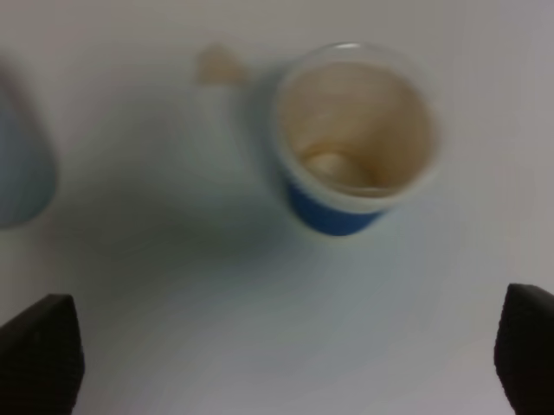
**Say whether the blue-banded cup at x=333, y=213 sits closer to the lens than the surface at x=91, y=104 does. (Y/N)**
Y

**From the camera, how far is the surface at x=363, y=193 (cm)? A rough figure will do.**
22 cm

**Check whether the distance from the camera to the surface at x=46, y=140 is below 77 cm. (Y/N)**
Y

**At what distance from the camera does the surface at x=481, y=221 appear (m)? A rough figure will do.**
0.32 m

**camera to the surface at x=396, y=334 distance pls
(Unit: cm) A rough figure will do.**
29 cm

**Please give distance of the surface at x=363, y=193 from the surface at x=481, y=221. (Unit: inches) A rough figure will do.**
5 in

